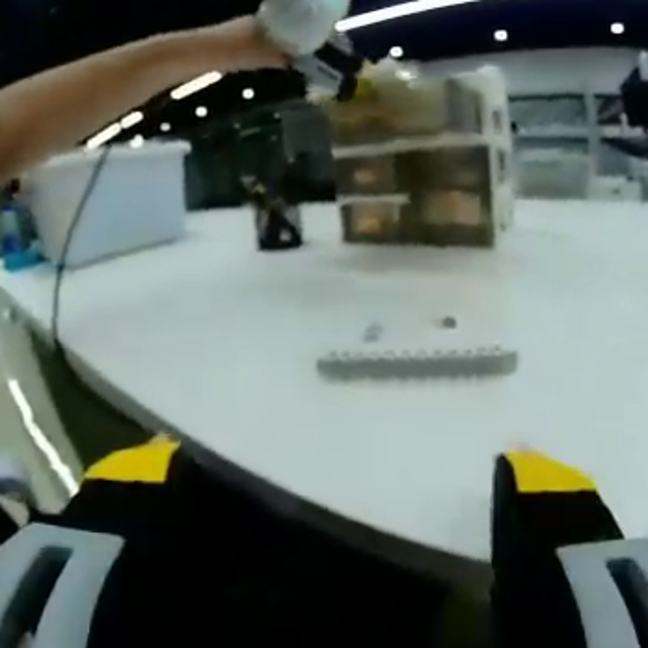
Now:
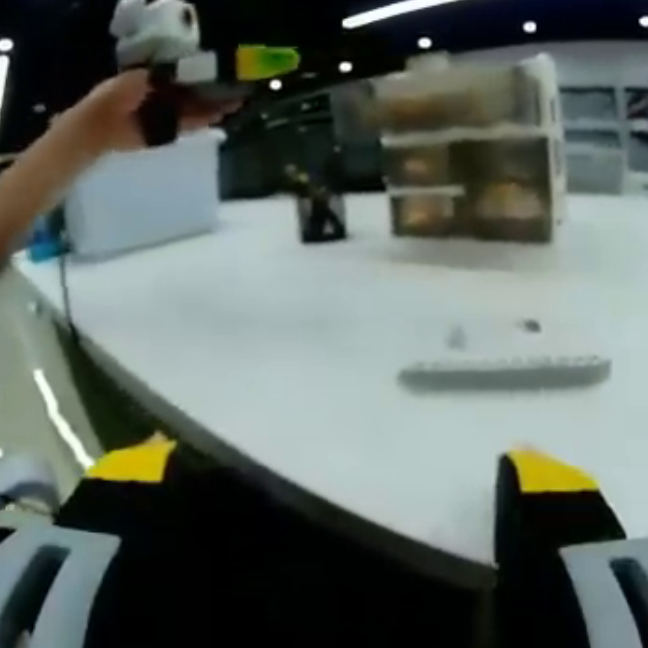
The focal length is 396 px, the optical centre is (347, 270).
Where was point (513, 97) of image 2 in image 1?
[451, 108]
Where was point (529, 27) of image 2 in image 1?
[500, 35]
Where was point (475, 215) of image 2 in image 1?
[422, 221]
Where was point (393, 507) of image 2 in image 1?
[300, 470]
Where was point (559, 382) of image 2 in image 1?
[469, 370]
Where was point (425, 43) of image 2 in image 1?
[397, 52]
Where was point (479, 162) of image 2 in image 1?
[424, 171]
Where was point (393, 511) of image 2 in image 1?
[300, 473]
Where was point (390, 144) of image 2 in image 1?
[339, 154]
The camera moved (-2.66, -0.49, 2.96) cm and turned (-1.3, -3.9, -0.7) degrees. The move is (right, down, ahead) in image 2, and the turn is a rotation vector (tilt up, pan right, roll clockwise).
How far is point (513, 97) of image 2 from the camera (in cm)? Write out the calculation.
Same point in image 1: (451, 108)
Lens distortion: too large to triangulate
Estimated depth ≈ 31.2 cm
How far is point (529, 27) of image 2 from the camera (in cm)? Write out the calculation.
Same point in image 1: (500, 35)
Lens distortion: too large to triangulate
Estimated depth ≈ 399.4 cm
